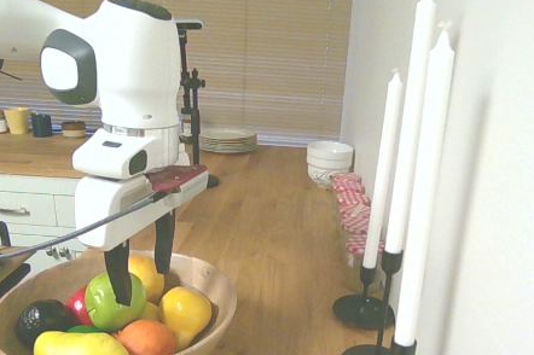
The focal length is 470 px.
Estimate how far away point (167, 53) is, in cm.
49.9
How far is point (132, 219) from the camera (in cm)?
53.7
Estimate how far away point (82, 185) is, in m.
0.489
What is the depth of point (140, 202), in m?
0.547
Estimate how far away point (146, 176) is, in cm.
54.2
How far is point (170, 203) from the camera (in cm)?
61.4
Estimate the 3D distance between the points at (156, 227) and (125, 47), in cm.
24.7
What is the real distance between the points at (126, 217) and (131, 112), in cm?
11.5
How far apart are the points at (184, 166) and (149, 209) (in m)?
0.090
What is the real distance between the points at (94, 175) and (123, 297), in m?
0.164
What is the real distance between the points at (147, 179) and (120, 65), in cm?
13.2
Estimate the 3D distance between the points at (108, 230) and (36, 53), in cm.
35.2
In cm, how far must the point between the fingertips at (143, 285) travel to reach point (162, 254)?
5.0
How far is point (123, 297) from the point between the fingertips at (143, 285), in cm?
5.0
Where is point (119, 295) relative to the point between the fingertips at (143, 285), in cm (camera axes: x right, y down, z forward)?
-1.7, 0.3, -4.7
